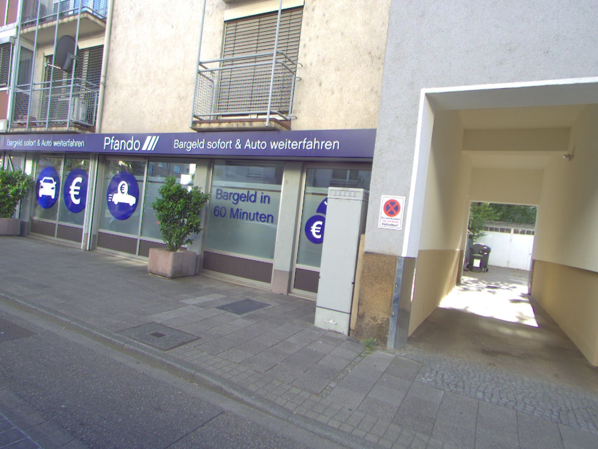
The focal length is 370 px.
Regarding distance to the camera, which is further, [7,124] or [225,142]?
[7,124]

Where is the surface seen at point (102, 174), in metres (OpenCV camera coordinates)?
(-5.16, -1.26, 9.65)

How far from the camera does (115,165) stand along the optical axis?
391 inches

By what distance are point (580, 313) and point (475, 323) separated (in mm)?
1587

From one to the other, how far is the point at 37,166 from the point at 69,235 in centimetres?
271

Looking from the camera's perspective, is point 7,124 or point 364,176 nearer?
point 364,176

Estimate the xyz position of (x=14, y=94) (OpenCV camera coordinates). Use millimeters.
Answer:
(-8233, -3619, 10665)

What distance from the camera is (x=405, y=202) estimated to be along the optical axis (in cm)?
459

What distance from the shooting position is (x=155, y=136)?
8014mm

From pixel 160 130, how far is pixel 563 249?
920 centimetres

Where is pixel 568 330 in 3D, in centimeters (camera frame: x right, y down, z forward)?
(489, 185, 670)

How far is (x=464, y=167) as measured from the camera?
33.5 ft

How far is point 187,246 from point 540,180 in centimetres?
1180

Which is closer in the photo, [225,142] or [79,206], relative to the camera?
[225,142]

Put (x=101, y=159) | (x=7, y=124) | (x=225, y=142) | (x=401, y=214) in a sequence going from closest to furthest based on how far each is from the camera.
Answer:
(x=401, y=214), (x=225, y=142), (x=101, y=159), (x=7, y=124)

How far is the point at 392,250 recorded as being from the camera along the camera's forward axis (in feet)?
15.2

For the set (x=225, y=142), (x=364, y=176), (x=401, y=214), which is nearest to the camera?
(x=401, y=214)

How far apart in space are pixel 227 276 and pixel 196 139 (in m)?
2.75

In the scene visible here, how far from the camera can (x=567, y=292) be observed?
7236 mm

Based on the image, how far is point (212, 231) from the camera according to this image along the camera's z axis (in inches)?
320

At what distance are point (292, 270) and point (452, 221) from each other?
4439 millimetres

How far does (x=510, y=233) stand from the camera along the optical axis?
2631 centimetres

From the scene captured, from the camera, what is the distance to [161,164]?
1041 centimetres
